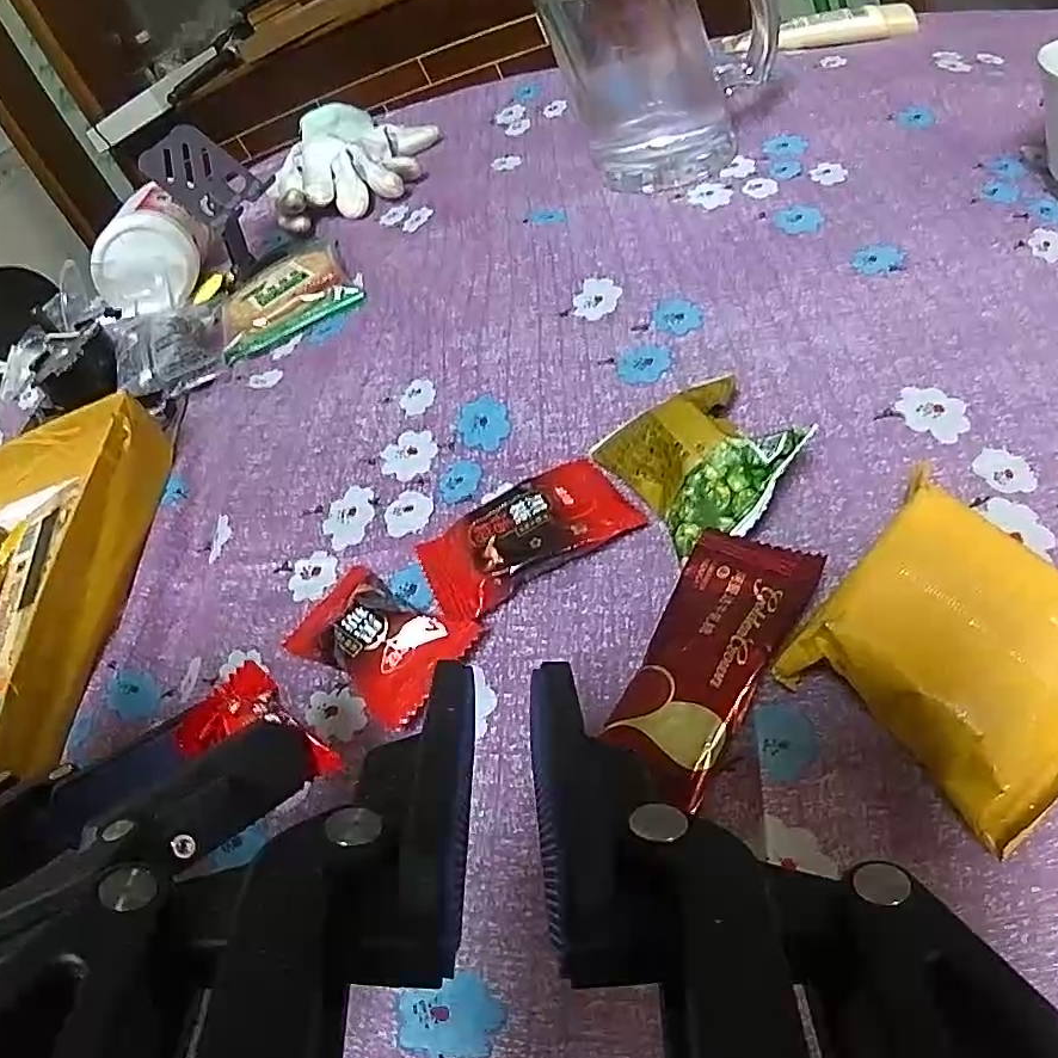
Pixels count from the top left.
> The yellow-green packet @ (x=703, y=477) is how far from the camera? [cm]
roughly 18.9 centimetres
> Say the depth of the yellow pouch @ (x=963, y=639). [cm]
roughly 12.5 centimetres
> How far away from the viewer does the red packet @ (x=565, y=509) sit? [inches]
roughly 8.4 inches
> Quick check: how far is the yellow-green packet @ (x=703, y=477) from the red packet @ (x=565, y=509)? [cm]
roughly 4.3 centimetres
